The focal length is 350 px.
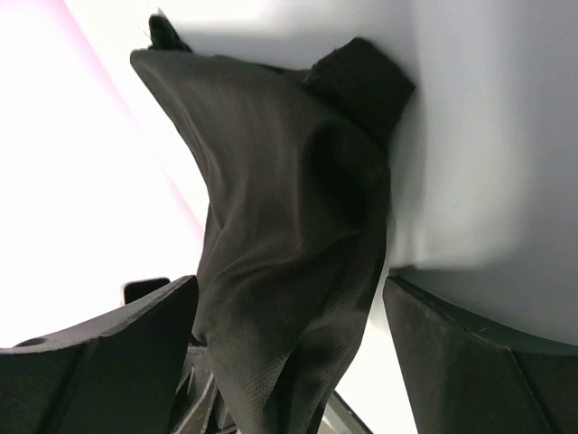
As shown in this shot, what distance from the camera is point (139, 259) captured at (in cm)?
88.1

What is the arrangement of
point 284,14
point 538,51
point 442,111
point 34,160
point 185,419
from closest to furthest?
1. point 538,51
2. point 442,111
3. point 284,14
4. point 185,419
5. point 34,160

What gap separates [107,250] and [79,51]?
0.434 m

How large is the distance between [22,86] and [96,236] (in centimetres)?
33.3

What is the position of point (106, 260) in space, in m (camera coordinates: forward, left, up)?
(0.843, 0.424, -0.111)

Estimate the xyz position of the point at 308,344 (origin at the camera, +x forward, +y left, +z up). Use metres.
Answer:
(0.150, -0.011, -0.056)

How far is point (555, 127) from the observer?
0.230 ft

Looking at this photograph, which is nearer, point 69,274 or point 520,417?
point 520,417

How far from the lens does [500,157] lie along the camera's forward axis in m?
0.084

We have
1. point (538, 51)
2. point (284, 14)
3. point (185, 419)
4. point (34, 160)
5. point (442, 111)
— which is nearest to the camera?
point (538, 51)

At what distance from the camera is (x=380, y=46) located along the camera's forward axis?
0.315 feet

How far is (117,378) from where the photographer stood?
0.088m

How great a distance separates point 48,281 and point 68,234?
0.119 metres

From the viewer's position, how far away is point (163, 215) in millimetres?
878

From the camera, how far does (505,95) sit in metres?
0.075

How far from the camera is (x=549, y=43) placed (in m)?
0.064

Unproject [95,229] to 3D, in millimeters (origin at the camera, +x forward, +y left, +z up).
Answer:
(810, 432, -33)

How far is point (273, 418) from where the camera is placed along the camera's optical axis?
0.158 m

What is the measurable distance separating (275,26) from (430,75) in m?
0.070

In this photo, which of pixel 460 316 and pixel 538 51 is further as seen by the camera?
pixel 460 316

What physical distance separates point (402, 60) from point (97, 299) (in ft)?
3.106

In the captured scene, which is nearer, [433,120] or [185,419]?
[433,120]

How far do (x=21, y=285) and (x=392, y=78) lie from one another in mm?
924
